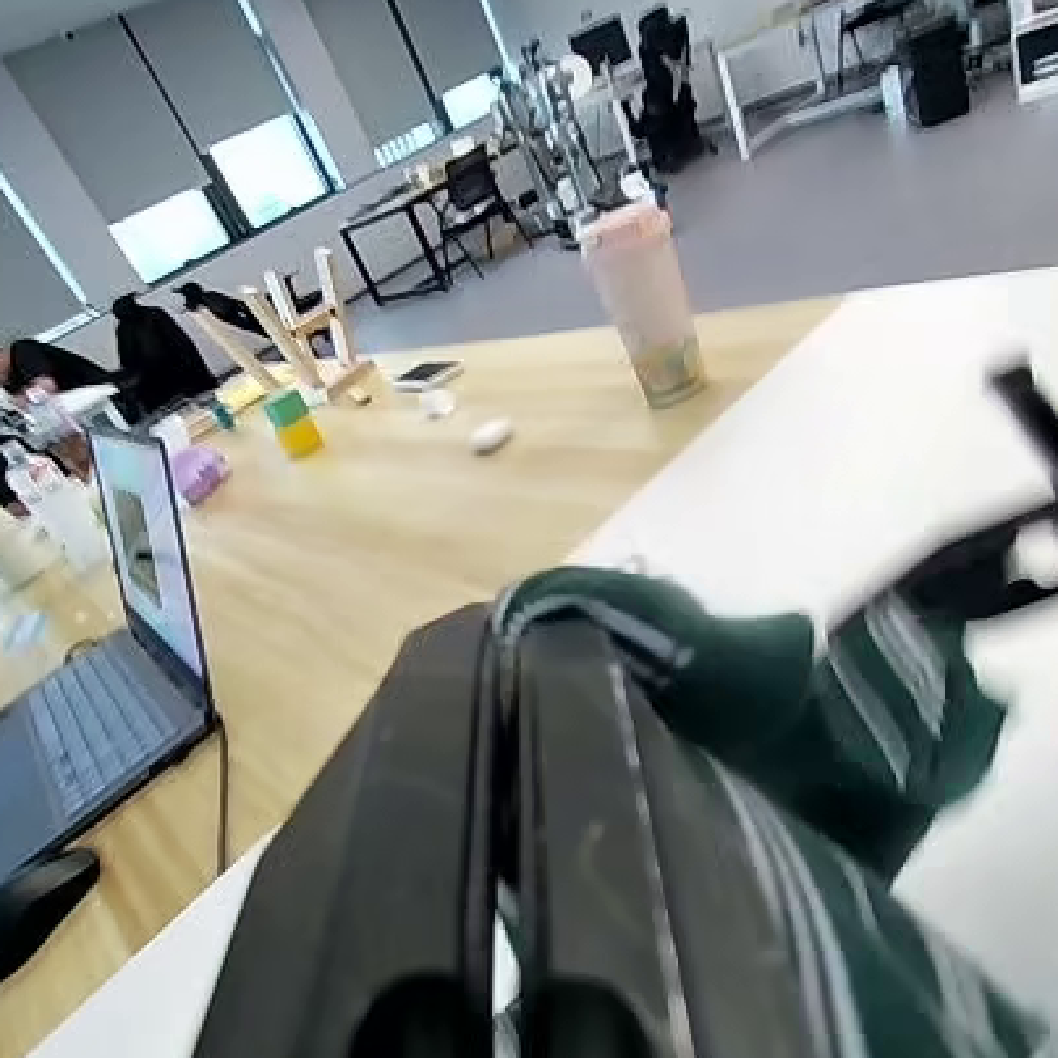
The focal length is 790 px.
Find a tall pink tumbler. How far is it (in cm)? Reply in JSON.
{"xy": [645, 302], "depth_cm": 71.2}
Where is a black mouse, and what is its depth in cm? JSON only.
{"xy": [35, 912], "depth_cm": 50.9}
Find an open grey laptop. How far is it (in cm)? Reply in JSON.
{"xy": [74, 697], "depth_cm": 74.1}
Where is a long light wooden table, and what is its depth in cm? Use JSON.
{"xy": [386, 517], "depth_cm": 80.8}
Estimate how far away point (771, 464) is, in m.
0.583
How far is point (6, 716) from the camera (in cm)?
77.6
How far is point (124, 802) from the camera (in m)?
0.587
